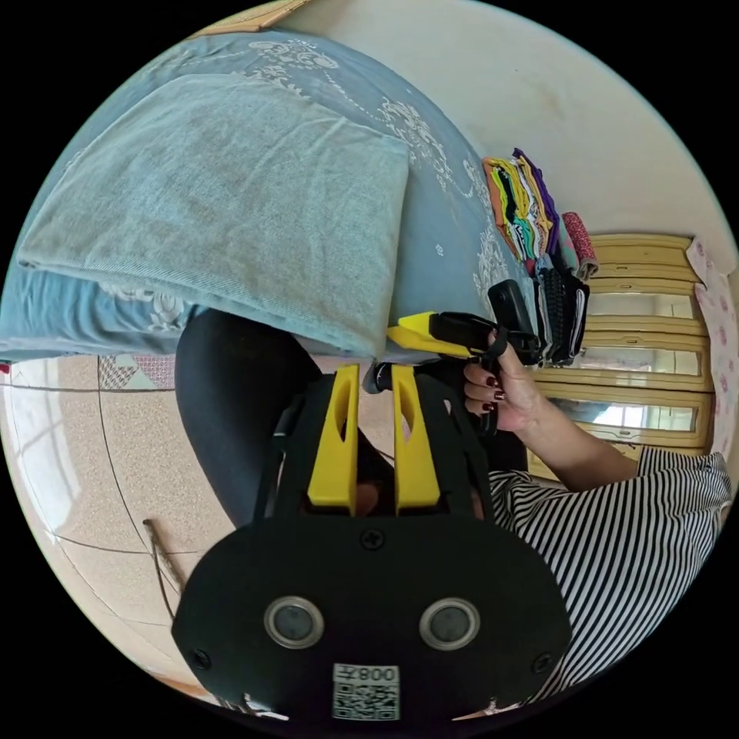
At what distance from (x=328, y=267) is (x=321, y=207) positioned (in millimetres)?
75

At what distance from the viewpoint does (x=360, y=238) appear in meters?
0.223

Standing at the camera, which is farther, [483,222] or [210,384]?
[483,222]

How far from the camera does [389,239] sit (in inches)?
9.94

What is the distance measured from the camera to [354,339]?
8.00 inches

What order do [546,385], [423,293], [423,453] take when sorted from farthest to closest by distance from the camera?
[546,385] > [423,293] > [423,453]

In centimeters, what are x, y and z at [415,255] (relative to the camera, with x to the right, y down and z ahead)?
(7.5, -21.0, 33.8)

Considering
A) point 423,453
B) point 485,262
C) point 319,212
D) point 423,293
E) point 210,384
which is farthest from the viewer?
point 485,262

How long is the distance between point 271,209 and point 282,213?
12mm

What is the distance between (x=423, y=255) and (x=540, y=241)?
87.6 centimetres

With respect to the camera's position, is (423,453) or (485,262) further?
(485,262)

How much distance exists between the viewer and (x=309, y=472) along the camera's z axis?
0.069 meters

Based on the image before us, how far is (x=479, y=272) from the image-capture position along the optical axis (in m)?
0.540

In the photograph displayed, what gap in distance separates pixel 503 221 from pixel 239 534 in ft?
3.699

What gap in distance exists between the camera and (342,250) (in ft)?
0.680

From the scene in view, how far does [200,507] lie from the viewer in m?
0.591

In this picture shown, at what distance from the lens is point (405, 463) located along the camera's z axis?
72mm

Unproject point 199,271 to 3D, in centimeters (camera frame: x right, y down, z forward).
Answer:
(-12.0, -7.3, 11.2)

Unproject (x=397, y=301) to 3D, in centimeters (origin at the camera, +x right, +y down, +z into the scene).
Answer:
(3.8, -11.1, 30.9)

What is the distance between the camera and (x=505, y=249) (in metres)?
0.774

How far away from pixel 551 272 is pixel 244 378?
57.85 inches

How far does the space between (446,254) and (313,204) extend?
1.069 feet
